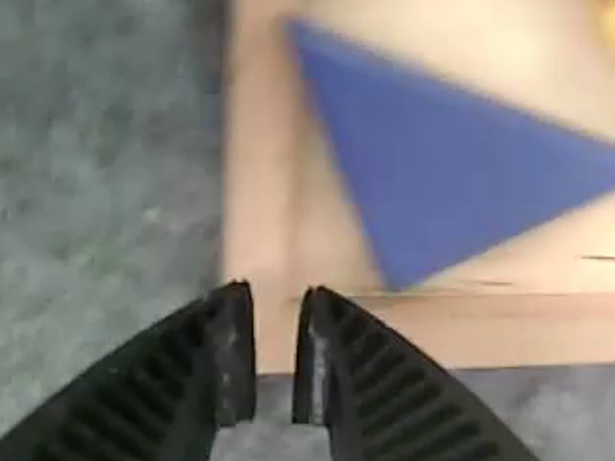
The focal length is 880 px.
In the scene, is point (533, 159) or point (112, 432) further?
point (533, 159)

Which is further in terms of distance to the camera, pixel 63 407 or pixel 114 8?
pixel 114 8

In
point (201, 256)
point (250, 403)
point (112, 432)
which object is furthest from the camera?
point (201, 256)

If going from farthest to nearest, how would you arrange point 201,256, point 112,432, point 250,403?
point 201,256, point 250,403, point 112,432

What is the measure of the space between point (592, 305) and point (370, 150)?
5.0 cm

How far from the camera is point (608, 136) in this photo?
0.482 ft

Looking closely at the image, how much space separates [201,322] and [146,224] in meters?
0.030

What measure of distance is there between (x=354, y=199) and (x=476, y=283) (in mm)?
28

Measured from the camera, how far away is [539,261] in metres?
0.151

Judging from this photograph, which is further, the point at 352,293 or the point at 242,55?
the point at 352,293

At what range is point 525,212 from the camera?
0.139 meters

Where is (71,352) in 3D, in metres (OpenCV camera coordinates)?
(-0.038, 0.020, 0.147)

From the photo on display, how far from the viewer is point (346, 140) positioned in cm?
13.2

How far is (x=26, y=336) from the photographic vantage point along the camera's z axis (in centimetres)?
14.4

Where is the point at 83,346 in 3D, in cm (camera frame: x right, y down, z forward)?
(-3.7, 1.9, 14.7)

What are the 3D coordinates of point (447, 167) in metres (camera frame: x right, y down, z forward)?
(0.021, -0.010, 0.135)

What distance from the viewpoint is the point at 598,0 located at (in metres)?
0.139

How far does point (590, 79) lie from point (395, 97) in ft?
0.117

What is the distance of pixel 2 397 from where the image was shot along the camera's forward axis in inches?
5.79

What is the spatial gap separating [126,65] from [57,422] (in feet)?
0.190

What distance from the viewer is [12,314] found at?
0.143 meters

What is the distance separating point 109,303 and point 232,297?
33 millimetres

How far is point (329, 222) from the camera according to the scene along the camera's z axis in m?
0.144
